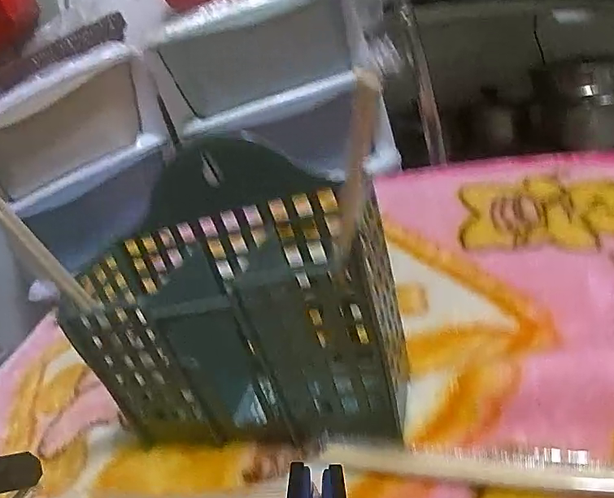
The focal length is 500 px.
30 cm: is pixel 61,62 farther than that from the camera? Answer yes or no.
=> yes
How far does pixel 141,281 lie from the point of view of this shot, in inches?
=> 12.6 in
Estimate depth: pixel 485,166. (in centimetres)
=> 58.9 cm
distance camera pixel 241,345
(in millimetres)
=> 237 mm
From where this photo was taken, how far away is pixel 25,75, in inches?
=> 28.4 in
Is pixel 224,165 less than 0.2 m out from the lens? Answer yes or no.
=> no
